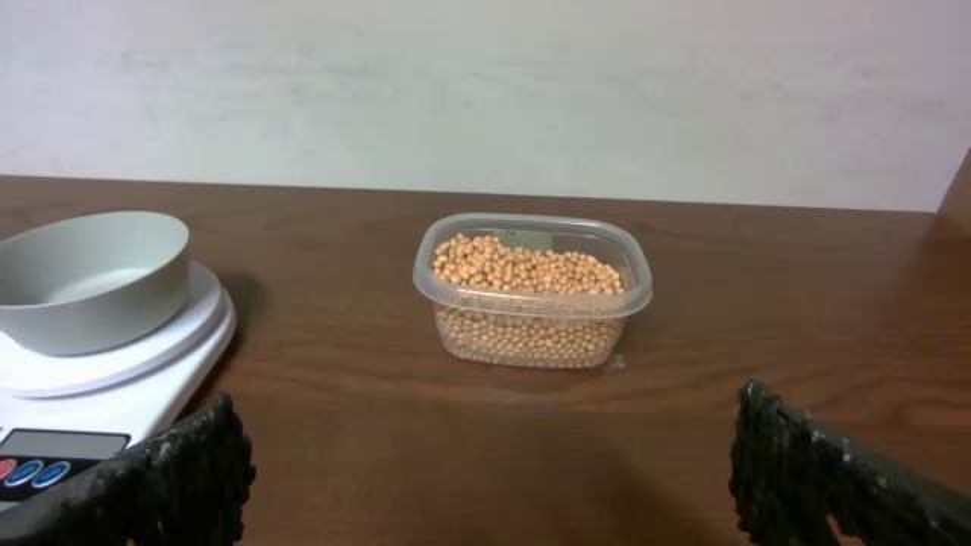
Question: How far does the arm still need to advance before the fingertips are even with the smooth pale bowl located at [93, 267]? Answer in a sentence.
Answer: Along the gripper's pointing direction, the smooth pale bowl located at [93, 267] lies ahead of the fingertips by 24.5 cm.

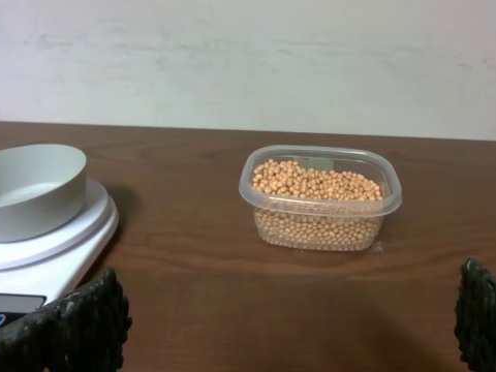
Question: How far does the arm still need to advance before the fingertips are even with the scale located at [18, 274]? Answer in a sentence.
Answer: Along the gripper's pointing direction, the scale located at [18, 274] lies ahead of the fingertips by 15.6 cm.

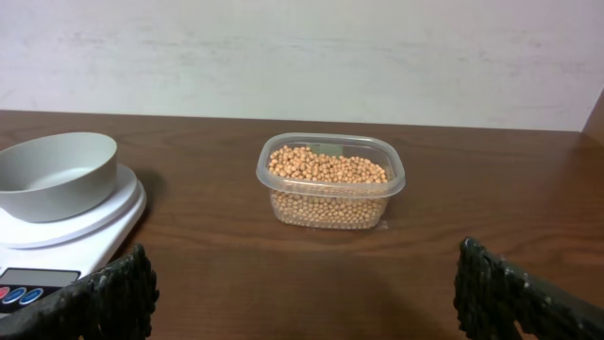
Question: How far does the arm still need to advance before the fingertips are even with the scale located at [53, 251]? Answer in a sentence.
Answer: Along the gripper's pointing direction, the scale located at [53, 251] lies ahead of the fingertips by 15.5 cm.

